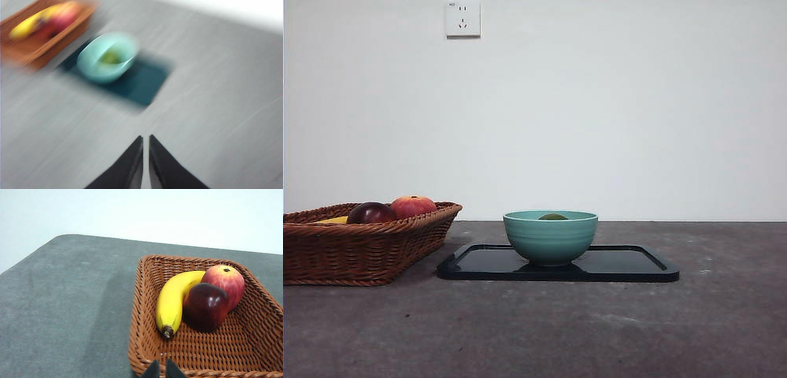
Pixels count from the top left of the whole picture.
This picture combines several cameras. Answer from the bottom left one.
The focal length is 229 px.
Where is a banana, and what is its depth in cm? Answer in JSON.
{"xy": [173, 298], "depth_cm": 32.1}
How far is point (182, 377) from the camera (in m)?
0.100
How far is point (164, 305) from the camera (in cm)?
30.5
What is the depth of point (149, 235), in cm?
70.6
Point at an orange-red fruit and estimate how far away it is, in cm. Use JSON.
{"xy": [225, 281], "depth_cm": 33.8}
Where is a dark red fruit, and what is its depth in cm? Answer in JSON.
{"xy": [205, 305], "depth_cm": 30.0}
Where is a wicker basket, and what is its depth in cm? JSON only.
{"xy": [149, 315], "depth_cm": 29.3}
